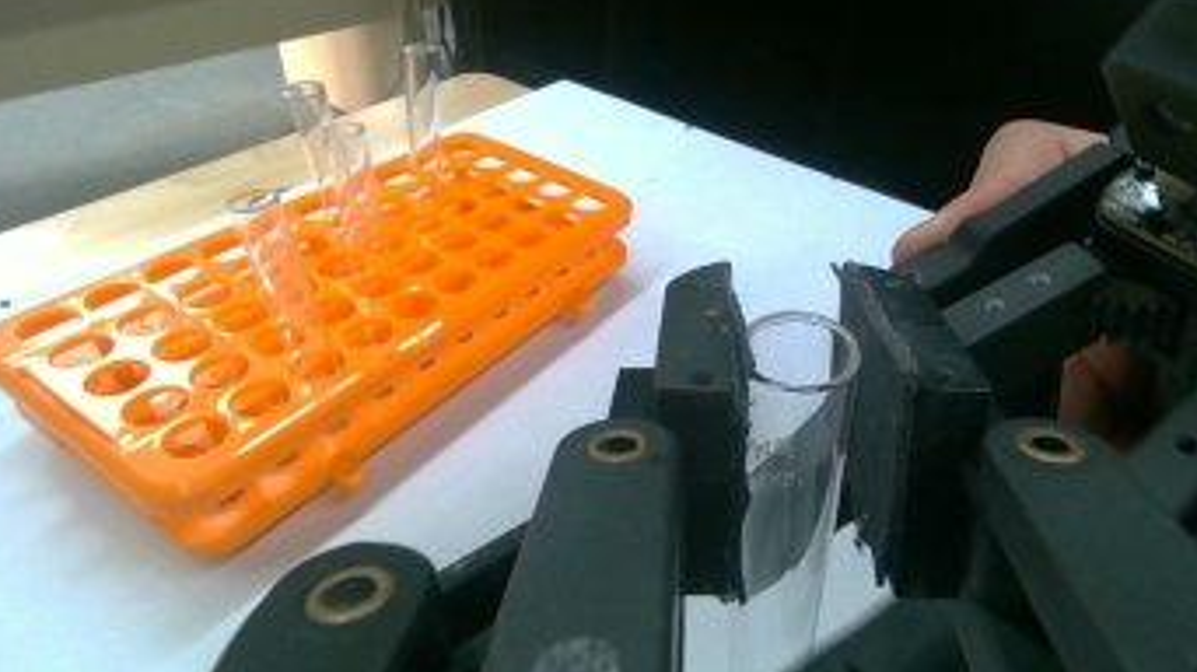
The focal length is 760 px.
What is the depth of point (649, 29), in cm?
132.6
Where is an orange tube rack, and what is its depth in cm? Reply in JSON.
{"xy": [218, 425], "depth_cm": 24.9}
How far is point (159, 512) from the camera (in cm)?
23.7
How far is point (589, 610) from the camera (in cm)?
5.4
